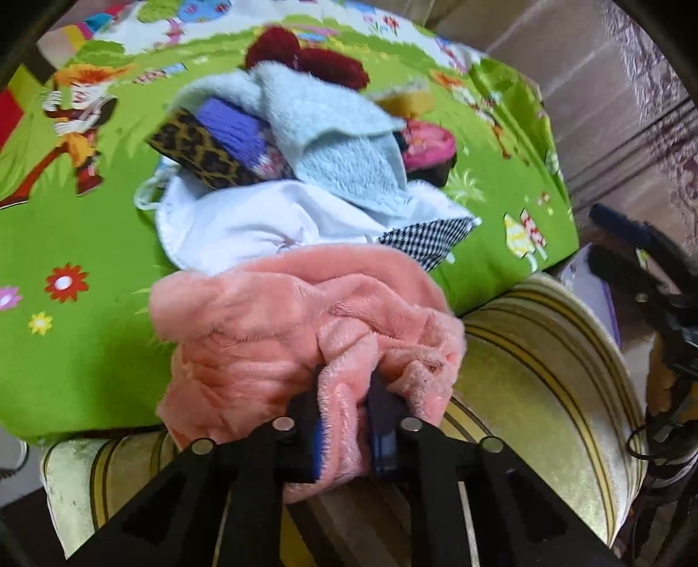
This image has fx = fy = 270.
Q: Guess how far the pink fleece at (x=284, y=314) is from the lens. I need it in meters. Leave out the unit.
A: 0.094
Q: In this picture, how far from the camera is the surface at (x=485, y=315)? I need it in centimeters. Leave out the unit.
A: 19.1
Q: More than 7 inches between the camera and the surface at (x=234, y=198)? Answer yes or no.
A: no
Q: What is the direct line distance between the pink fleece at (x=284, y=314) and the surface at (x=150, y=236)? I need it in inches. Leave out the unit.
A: 4.0
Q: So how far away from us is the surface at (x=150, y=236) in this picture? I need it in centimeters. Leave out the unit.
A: 12.0
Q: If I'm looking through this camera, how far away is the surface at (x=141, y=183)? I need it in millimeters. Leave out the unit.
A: 124
